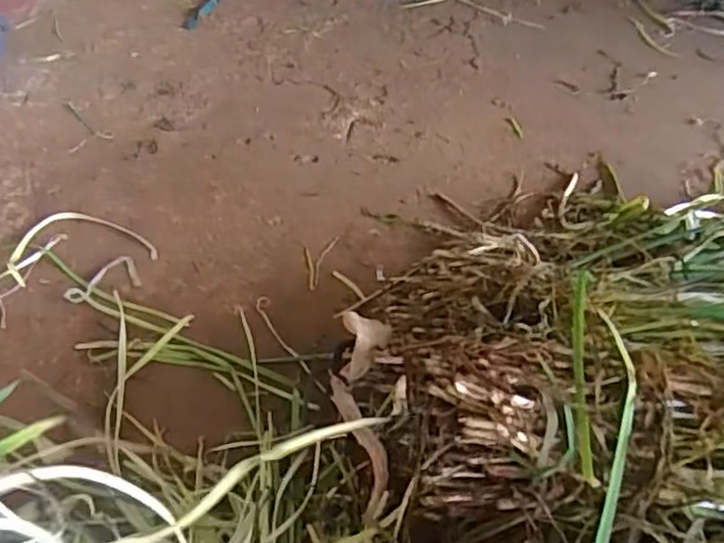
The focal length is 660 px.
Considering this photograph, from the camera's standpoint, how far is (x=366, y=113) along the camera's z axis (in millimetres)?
1077

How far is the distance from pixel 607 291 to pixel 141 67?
93.9 cm

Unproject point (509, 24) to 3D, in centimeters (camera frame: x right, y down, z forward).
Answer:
(29.8, -50.2, 132.2)

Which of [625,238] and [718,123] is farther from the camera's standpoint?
[718,123]

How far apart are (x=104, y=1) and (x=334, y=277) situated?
0.989 m

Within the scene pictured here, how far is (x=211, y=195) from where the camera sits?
36.29 inches

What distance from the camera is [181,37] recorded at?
126.0 cm

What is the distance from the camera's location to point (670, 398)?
492 mm

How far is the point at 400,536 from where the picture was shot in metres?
0.523

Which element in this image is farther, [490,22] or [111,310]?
[490,22]

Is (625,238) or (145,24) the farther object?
(145,24)

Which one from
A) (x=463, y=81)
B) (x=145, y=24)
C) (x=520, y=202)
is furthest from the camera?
(x=145, y=24)

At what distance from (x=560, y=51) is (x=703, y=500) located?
3.154 ft

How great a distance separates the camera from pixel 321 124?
1.047 metres

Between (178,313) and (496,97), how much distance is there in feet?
2.181

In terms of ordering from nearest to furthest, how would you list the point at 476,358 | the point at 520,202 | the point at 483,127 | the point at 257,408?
the point at 476,358 < the point at 257,408 < the point at 520,202 < the point at 483,127

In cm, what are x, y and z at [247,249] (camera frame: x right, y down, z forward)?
(-15.0, -3.0, 84.6)

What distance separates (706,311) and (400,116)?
2.018 feet

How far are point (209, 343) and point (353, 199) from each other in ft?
1.007

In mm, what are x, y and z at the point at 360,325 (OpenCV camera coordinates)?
(-3, 47, 591)

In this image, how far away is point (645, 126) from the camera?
1066 mm

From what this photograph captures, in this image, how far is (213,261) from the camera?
2.713 ft

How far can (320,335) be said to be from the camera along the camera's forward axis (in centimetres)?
74.7
